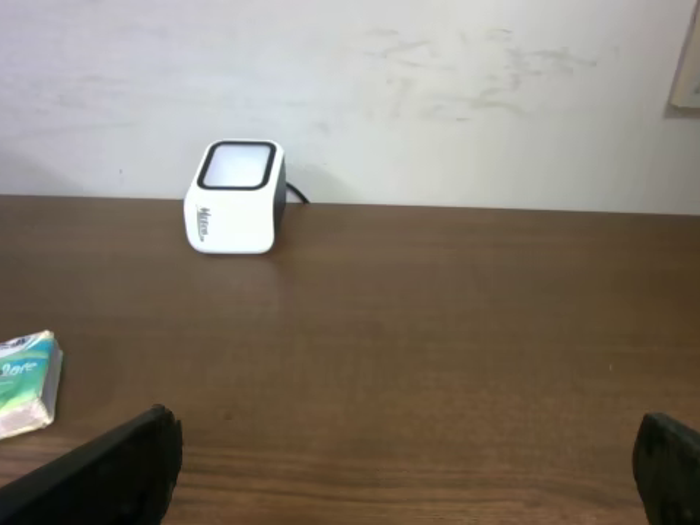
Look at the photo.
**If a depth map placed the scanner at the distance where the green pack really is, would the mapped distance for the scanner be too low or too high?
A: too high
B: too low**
B

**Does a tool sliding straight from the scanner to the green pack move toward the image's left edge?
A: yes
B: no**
A

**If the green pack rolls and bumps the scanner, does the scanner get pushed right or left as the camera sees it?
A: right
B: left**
A

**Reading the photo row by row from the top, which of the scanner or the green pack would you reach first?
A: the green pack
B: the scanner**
B

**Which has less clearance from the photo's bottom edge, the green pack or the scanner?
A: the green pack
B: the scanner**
A

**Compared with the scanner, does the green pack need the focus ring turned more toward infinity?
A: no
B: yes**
A

